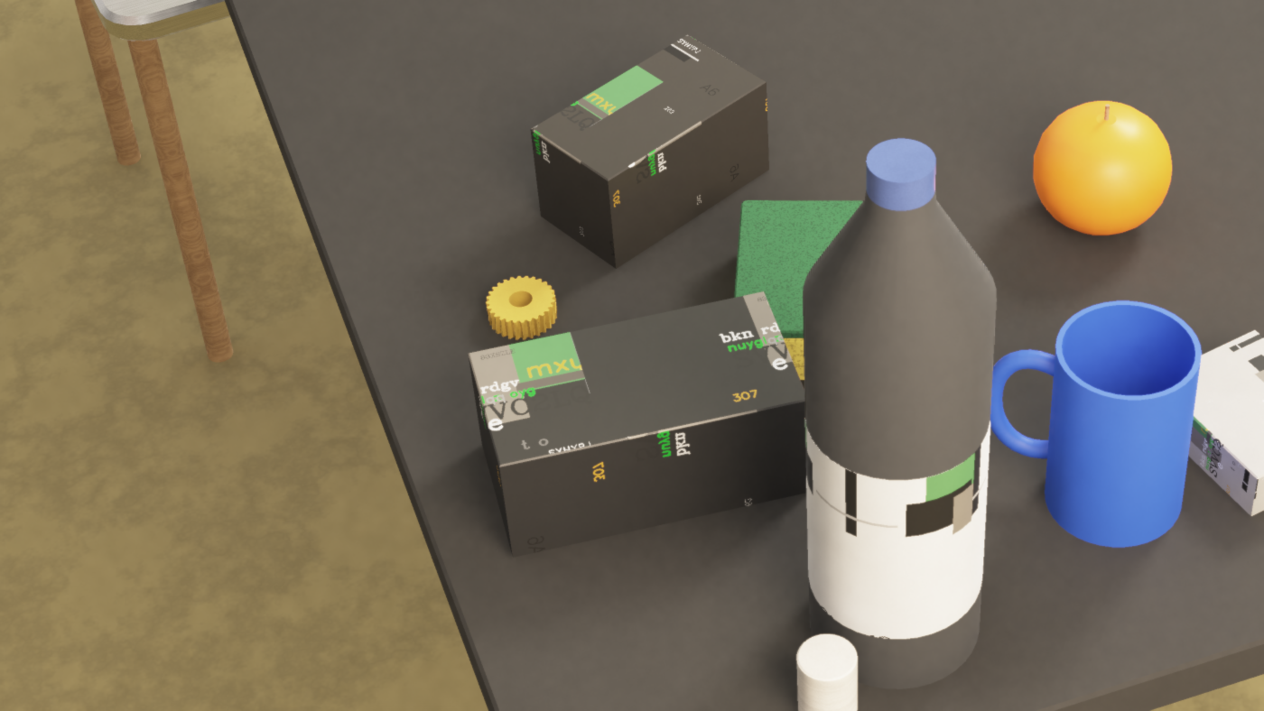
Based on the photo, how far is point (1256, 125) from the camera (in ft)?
5.098

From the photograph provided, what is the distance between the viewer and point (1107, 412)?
124.4 centimetres

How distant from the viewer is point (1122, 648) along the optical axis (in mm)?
1261

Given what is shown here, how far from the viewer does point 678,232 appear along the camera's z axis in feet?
4.974

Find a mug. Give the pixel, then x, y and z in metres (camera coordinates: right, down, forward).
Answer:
(1108, 435), at (0.242, 0.041, 1.254)

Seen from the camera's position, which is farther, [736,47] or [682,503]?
[736,47]

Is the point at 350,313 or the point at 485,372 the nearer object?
the point at 485,372

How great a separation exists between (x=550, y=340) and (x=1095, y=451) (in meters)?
0.300

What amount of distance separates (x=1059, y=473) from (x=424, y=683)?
3.773 feet

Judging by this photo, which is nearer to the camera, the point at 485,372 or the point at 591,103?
the point at 485,372

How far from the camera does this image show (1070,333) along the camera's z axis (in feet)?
4.199

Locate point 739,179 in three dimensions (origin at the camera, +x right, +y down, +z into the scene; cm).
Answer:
(6.7, -11.0, 153.6)

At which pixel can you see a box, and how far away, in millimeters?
(1232, 420), 1329 millimeters

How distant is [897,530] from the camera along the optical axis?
116.7 centimetres

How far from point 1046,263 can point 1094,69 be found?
0.635 feet

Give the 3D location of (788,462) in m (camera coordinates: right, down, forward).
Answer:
(0.085, 0.058, 1.331)

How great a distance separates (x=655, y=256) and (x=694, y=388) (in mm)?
204

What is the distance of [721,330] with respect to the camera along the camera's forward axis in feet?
4.410

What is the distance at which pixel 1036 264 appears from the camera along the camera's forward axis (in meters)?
1.474
